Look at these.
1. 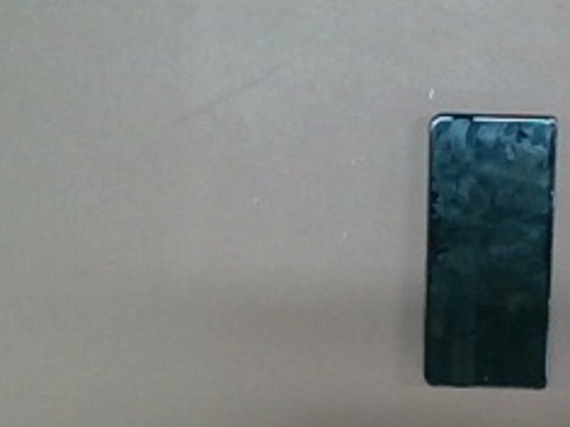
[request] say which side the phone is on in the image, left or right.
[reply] Right
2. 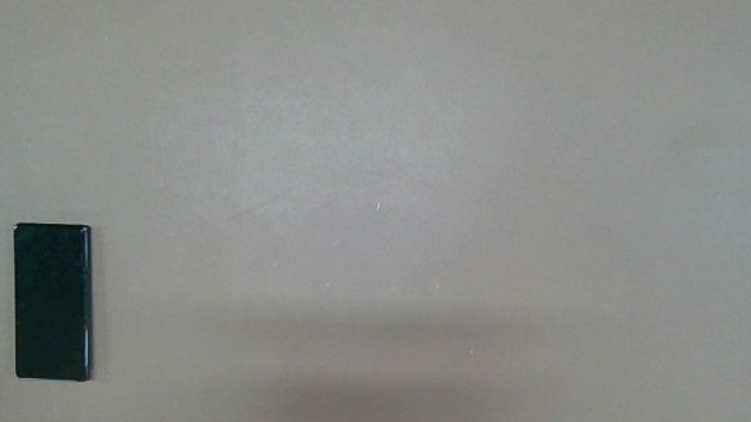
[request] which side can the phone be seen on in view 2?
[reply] Left
